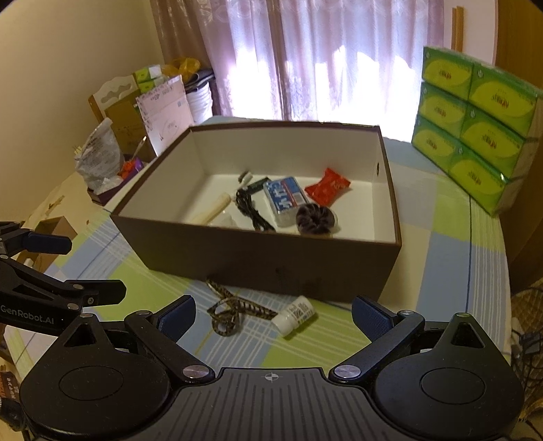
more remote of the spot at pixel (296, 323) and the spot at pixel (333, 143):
the spot at pixel (333, 143)
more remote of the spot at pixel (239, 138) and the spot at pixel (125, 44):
the spot at pixel (125, 44)
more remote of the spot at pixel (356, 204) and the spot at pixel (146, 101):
the spot at pixel (146, 101)
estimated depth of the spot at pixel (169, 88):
1141mm
